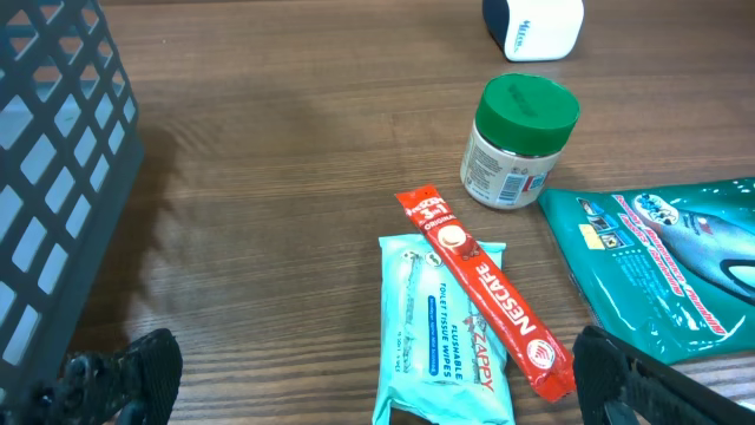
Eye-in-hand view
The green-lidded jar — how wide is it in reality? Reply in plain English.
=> In reality, the green-lidded jar is 6.3 cm wide.
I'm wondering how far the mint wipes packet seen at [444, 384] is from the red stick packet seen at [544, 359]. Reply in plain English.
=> The 3D distance between the red stick packet seen at [544, 359] and the mint wipes packet seen at [444, 384] comes to 5.5 cm.
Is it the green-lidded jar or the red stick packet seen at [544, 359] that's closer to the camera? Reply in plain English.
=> Of the green-lidded jar and the red stick packet seen at [544, 359], nearest the camera position is the red stick packet.
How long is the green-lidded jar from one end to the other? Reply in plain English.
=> In real life, the green-lidded jar is about 10.0 cm long.
